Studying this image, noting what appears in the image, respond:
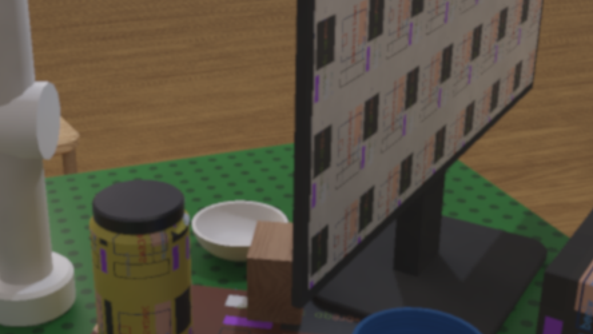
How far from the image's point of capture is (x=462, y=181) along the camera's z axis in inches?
43.39

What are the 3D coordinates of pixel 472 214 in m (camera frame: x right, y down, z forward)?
(0.194, 0.052, 1.022)

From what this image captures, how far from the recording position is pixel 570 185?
2.72 m

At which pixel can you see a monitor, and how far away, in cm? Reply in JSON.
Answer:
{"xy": [414, 46], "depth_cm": 71.0}

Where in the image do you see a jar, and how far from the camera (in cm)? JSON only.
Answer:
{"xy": [142, 274], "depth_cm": 69.5}

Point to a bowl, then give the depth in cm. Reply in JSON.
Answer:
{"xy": [231, 227], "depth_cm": 96.0}

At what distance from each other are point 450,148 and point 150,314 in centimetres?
32.1

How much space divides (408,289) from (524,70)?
0.31 m

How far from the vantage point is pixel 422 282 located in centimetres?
86.4

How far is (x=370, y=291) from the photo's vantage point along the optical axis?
84.7 cm

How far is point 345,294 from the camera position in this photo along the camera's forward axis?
2.759ft

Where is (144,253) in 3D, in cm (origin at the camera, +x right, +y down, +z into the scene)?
(-11.7, 6.7, 68.8)

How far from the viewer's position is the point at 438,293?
33.39 inches

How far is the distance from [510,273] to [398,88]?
0.28 m

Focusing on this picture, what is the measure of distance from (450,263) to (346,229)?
0.26m

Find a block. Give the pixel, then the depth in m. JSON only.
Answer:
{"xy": [271, 274], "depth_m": 0.793}

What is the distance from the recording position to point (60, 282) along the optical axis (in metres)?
0.80

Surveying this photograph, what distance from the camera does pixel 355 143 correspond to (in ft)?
2.13
